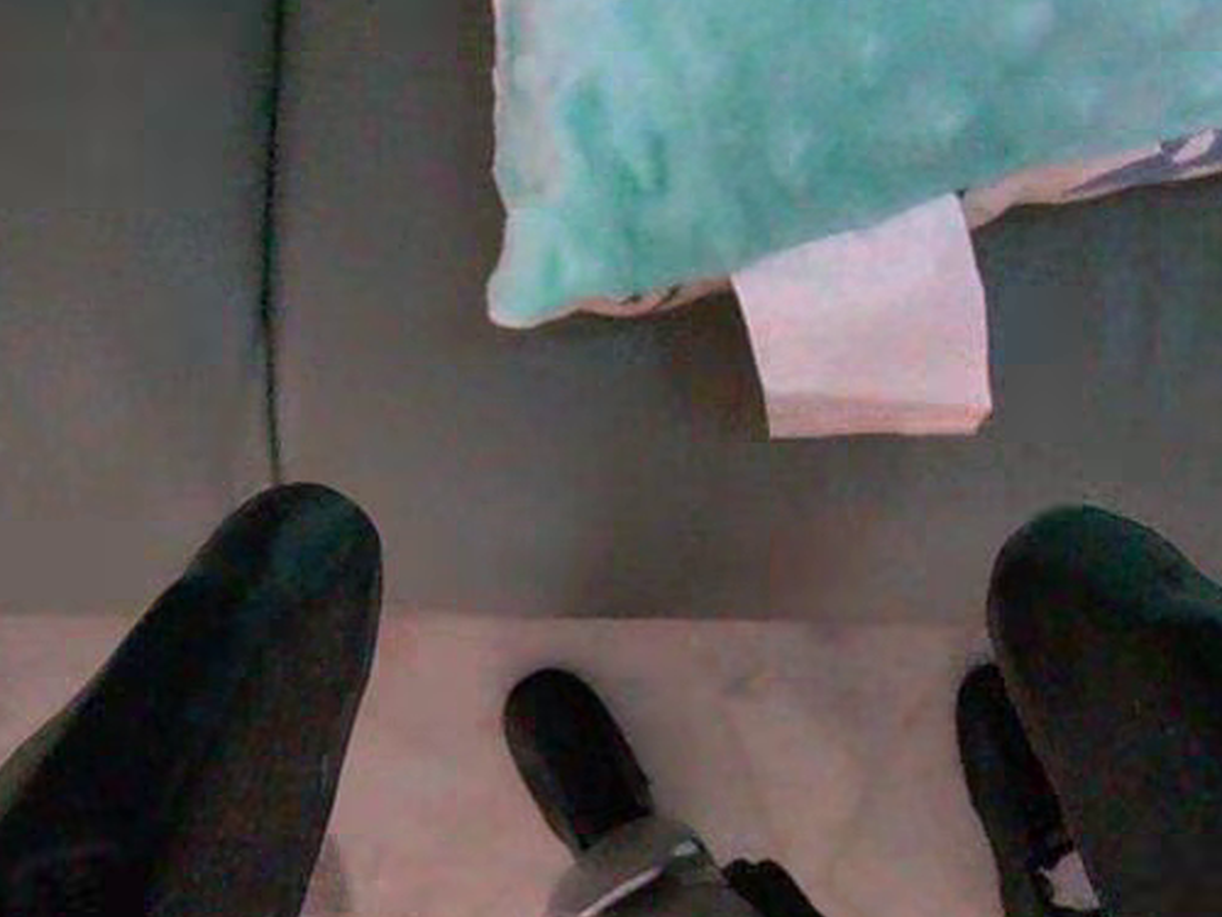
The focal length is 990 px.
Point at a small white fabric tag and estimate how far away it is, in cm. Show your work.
Pixel: (866, 321)
Opposite edges: (759, 363), (984, 308)
Apparent span = √((984 − 759)² + (363 − 308)²) = 232 px
Actual span ≈ 4.2 cm
Distance = focal length × actual span ÷ apparent span = 990 × 4.2 ÷ 232 = 17.9 cm
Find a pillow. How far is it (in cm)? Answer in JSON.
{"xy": [741, 125], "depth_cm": 17.3}
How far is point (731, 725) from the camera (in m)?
0.677
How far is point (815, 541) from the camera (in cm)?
24.6
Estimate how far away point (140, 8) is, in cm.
19.8
